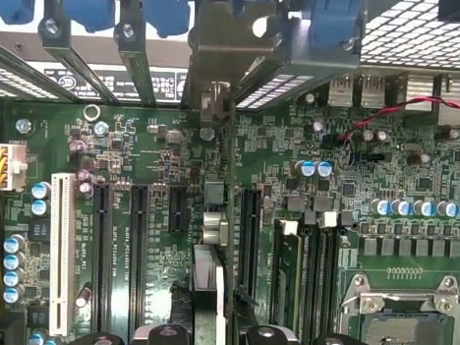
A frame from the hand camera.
Which direction word would mislead someone about where the black connector strips at pixel (139, 247) is relative to the white connector at pixel (60, 251), right or left?

Left

If the processor socket at pixel (399, 318) and the black connector strips at pixel (139, 247) were packed in a box in reverse order from how the photo shows them, which side would the processor socket at pixel (399, 318) be on, right or left?

Left

Reading the image line by line, starting at the top like a page of text, which of the processor socket at pixel (399, 318) or the black connector strips at pixel (139, 247) comes later?

The processor socket

Were the photo printed and hung upside down on a wall, which of the white connector at pixel (60, 251) or the processor socket at pixel (399, 318) would be seen nearer the ceiling?

The processor socket

In a per-half count of items, which half's total, right or left, does the white connector at pixel (60, 251) not add to?

Right

